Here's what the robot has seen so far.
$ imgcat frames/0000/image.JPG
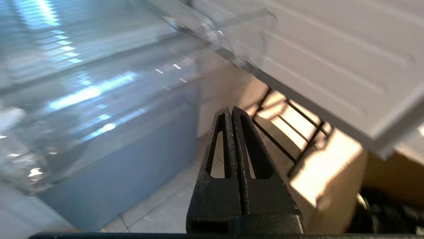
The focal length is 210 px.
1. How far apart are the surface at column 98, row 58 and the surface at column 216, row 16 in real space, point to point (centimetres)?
28.8 centimetres
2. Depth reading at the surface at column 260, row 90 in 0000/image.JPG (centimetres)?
137.2 centimetres
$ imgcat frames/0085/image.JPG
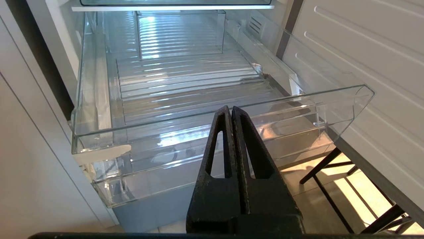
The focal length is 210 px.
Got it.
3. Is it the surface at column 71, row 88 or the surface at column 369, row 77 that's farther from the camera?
the surface at column 71, row 88
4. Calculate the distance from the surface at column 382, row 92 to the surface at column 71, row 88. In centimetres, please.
62.1 centimetres
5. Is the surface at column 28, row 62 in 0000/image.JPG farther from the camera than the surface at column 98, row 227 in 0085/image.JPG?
no
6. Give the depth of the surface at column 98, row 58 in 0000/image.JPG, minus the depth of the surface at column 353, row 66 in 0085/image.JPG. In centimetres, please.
9.5 centimetres
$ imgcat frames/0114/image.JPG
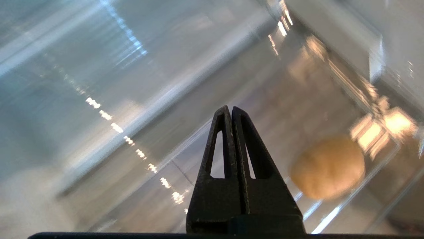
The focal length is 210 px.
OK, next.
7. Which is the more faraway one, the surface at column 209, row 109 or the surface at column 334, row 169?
the surface at column 209, row 109
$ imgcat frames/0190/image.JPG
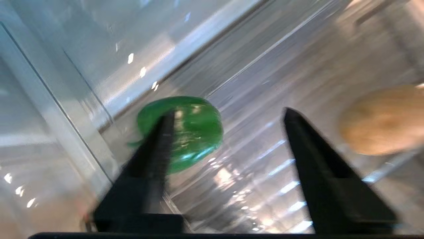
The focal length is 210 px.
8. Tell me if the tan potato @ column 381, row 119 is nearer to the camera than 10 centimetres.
no
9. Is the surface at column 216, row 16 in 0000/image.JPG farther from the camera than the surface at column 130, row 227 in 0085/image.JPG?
no
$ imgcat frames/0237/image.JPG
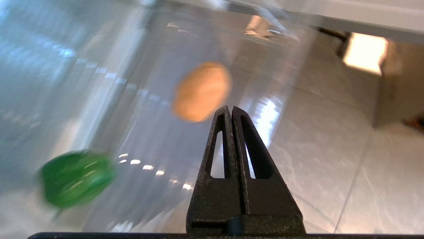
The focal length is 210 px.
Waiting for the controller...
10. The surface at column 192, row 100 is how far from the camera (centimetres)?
30.0 centimetres
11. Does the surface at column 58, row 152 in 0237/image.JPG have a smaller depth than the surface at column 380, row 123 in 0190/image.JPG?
no
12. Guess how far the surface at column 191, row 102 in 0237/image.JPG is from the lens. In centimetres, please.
29.9 centimetres
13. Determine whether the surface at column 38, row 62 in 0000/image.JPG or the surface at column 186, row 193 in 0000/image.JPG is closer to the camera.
the surface at column 38, row 62 in 0000/image.JPG
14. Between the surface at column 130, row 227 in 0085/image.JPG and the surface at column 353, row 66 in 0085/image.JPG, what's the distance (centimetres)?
99.2 centimetres
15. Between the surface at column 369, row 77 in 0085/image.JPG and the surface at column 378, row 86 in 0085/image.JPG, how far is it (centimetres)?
2.2 centimetres
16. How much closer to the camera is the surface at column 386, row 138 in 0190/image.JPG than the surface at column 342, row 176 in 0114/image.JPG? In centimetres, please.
3.5 centimetres
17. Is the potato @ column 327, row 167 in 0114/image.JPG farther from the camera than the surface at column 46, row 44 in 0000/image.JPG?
no
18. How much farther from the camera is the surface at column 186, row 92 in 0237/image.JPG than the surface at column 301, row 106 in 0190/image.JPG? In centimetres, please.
4.5 centimetres
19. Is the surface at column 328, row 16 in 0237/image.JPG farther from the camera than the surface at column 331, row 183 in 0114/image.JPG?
yes
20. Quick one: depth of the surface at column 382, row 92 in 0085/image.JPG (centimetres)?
36.6 centimetres
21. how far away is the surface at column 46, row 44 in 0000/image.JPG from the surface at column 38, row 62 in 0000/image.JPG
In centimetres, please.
4.9 centimetres
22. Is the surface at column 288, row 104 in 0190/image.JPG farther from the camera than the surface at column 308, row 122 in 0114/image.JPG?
no
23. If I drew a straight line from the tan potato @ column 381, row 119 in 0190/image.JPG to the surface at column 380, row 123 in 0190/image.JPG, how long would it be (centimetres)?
0.4 centimetres
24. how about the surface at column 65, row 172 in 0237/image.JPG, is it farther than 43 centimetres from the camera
no
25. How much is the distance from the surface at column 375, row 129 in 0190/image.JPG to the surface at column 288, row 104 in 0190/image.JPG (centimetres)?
9.0 centimetres
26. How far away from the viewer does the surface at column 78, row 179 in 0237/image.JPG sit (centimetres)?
30.7 centimetres
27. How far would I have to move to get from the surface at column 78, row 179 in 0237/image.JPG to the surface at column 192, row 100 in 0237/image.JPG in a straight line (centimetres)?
20.0 centimetres
